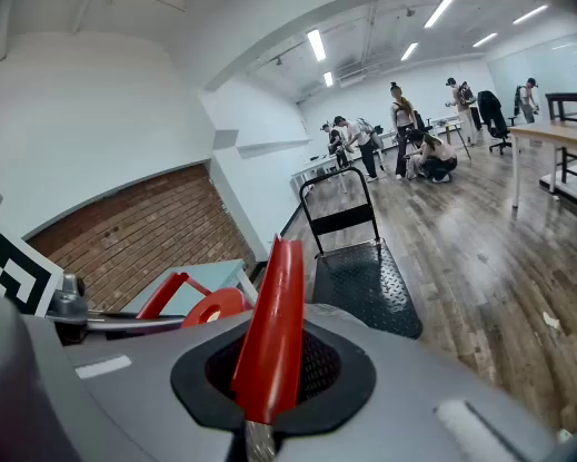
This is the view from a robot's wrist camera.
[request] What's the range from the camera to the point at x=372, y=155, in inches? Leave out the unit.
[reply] 122.7
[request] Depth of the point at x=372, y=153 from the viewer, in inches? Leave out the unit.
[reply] 121.9
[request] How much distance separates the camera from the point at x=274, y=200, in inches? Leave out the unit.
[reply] 105.2
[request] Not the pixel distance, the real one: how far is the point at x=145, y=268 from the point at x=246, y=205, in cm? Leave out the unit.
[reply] 112.2
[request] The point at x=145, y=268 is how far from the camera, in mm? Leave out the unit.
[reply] 900
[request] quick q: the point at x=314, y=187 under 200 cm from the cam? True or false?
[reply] false
